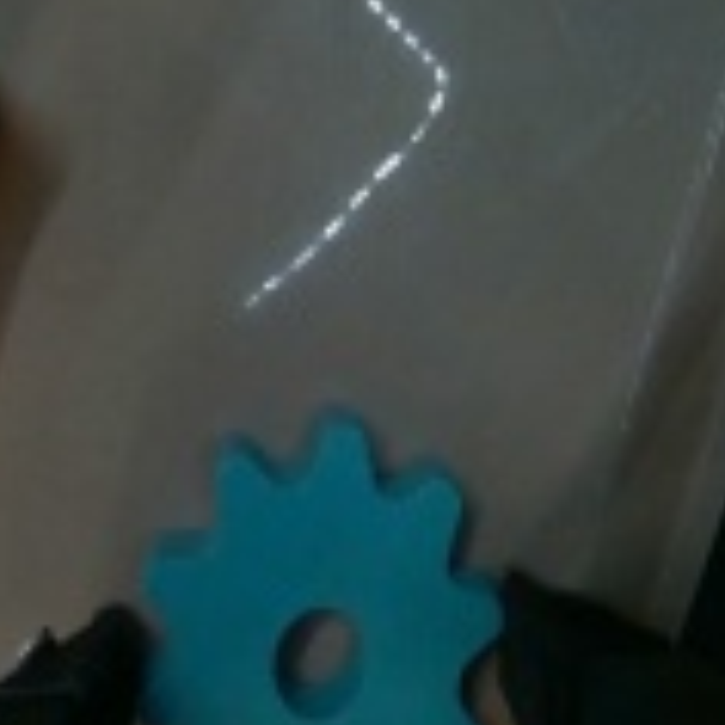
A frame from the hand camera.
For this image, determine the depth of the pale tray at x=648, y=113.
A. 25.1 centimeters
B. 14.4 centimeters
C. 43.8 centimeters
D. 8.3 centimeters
B. 14.4 centimeters

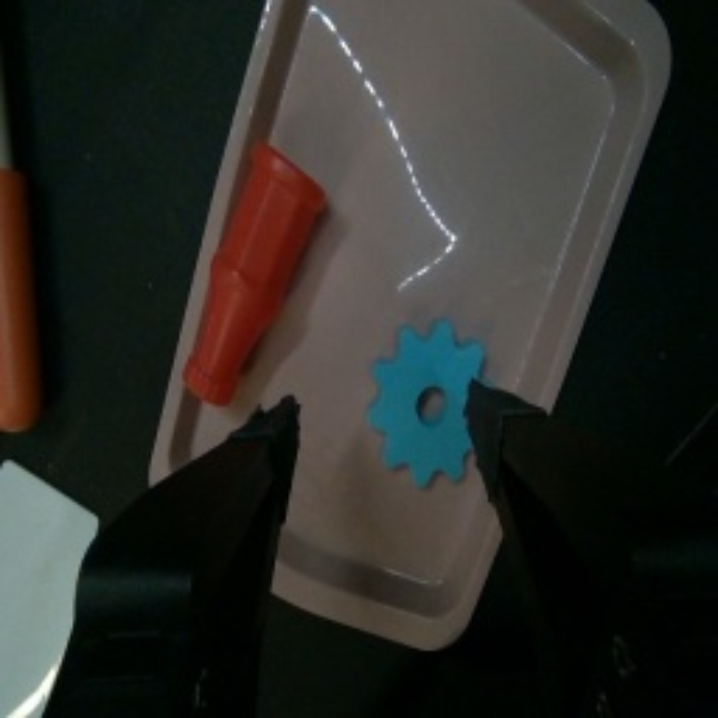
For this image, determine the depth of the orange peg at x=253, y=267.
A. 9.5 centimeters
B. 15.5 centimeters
B. 15.5 centimeters

